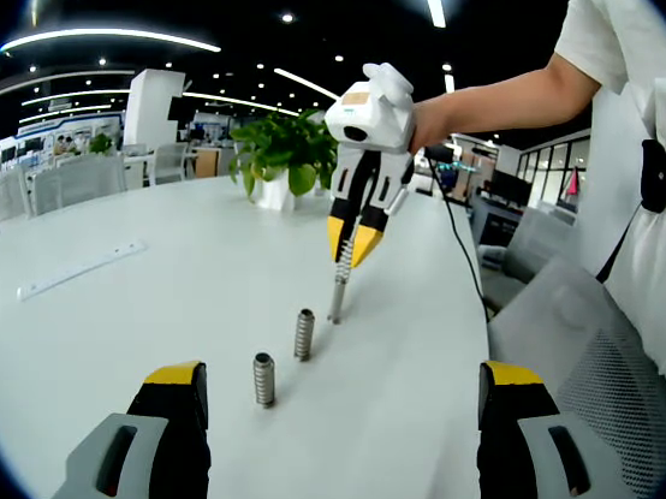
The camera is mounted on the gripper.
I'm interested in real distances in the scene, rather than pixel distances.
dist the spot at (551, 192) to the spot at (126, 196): 523cm
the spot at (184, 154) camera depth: 264cm
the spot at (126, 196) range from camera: 68cm
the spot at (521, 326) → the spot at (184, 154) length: 343cm
